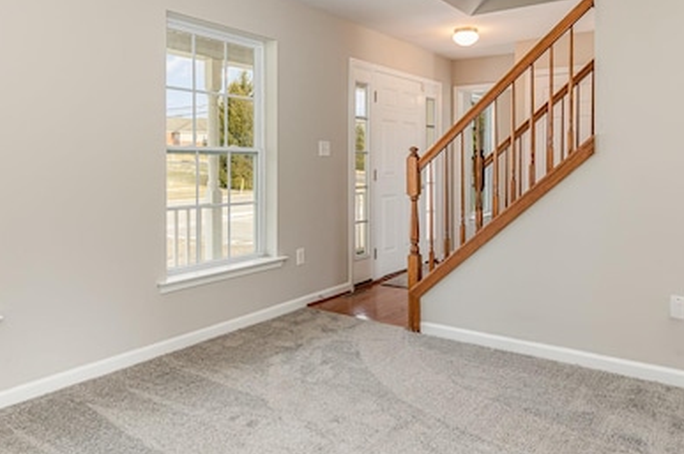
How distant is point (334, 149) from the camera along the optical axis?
4.51 metres

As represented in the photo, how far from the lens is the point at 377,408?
101 inches

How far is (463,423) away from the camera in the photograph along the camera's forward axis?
94.0 inches

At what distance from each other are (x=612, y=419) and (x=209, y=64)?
3088 mm

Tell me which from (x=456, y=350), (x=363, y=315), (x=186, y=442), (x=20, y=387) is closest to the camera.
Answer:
(x=186, y=442)

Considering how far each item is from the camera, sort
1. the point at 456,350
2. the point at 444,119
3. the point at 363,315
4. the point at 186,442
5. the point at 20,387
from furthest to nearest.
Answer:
the point at 444,119 → the point at 363,315 → the point at 456,350 → the point at 20,387 → the point at 186,442

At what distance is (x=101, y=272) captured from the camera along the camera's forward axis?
3.04 m

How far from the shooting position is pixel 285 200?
4079 millimetres

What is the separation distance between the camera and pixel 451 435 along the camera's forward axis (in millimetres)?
2285

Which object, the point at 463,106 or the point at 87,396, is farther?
the point at 463,106

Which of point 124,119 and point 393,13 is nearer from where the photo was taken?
point 124,119

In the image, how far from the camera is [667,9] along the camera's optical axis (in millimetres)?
2483

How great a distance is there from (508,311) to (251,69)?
2437 mm

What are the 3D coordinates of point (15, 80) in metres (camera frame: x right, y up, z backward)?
(-1.52, 0.70, -2.60)

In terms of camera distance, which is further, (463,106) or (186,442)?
(463,106)

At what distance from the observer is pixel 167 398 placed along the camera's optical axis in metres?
2.77

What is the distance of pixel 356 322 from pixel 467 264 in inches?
37.2

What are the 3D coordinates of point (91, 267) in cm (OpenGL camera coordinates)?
(-130, -19, -299)

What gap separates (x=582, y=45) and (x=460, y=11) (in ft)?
5.27

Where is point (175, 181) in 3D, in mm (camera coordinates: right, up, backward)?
(-1019, 303, -3440)

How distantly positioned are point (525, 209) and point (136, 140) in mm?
2277

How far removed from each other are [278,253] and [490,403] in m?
2.01

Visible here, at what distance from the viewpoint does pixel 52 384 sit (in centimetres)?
287
